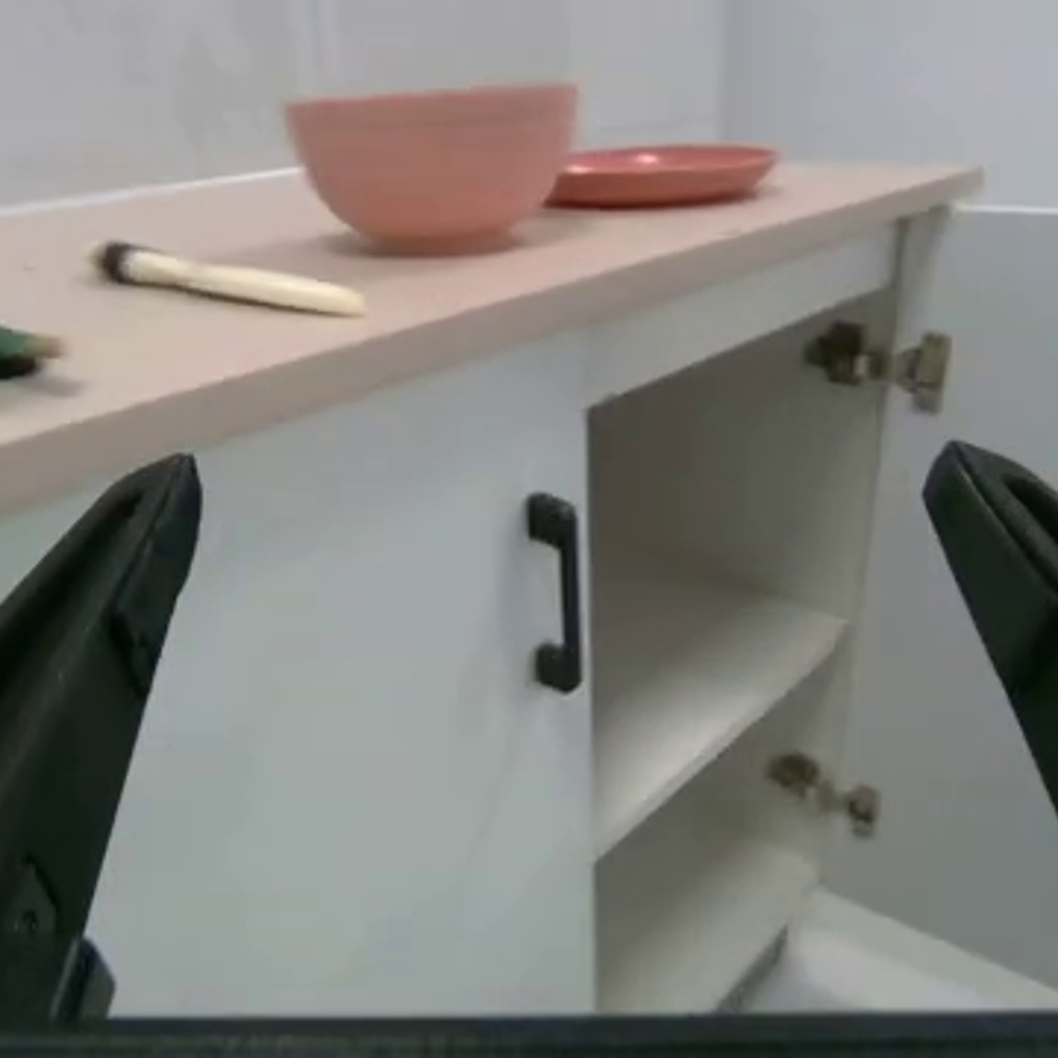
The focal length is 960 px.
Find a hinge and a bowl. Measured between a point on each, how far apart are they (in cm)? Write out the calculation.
Hinge: pixel (841, 354), depth ≈ 74.1 cm
Bowl: pixel (430, 163), depth ≈ 43.7 cm
Gap across the image ≈ 29.9 cm
Depth gap = 74.1 - 43.7 = 30.4 cm
Straight-line distance = sqrt(gap across the image^2 + depth gap^2) = sqrt(29.9^2 + 30.4^2) = 42.6 cm
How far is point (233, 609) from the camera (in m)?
0.341
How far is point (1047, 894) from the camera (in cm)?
82.2
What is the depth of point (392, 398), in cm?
36.8
